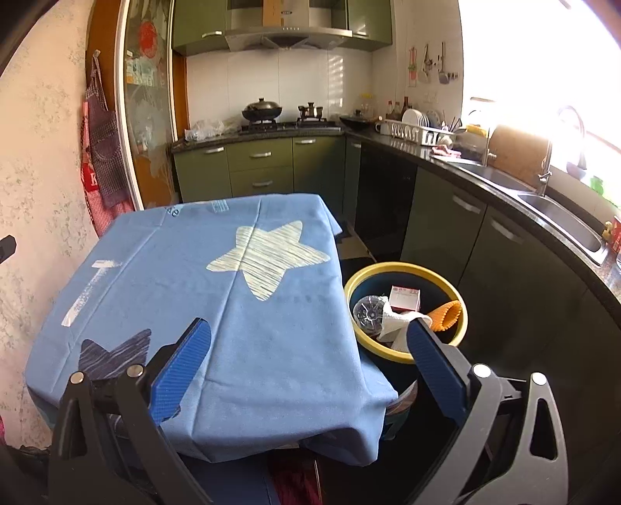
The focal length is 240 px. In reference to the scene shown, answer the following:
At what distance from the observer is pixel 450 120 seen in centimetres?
114.3

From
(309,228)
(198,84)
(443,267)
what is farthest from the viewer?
(198,84)

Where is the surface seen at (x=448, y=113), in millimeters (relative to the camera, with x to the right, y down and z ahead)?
(901, -896, 1136)

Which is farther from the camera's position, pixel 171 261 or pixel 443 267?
pixel 443 267

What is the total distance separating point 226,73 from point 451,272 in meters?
2.172

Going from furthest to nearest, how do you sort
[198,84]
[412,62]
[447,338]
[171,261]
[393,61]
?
[198,84]
[393,61]
[412,62]
[171,261]
[447,338]

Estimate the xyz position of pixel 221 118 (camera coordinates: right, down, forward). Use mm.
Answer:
(-754, -1178, 1746)

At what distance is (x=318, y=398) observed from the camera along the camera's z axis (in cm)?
21.3

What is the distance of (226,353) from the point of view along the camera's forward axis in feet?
0.845

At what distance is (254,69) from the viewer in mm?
1563

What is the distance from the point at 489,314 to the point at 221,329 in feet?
2.496

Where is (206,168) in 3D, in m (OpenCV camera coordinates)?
(-0.723, -0.605, 1.517)

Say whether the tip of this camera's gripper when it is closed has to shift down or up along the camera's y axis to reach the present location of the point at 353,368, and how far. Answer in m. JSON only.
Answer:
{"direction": "down", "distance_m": 0.092}

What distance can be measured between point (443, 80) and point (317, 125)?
3.359 feet

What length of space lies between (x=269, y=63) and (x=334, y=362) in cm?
222.5

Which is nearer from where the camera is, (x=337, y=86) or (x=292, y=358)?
(x=292, y=358)

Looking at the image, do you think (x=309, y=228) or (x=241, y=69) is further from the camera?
(x=241, y=69)

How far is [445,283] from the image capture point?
0.414 m

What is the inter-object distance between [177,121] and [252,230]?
1.639 meters

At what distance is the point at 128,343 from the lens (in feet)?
0.818

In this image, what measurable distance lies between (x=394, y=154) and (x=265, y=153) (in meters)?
0.917

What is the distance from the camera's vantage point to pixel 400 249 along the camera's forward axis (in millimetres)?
1134

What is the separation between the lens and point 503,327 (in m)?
0.516

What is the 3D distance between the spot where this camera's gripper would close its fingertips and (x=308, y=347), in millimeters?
157

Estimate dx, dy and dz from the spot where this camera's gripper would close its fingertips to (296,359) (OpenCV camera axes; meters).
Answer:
(-0.014, 0.084, 0.125)

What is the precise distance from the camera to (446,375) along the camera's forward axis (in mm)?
67

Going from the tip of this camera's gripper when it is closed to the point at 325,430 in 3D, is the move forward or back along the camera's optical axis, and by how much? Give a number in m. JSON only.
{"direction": "forward", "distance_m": 0.056}
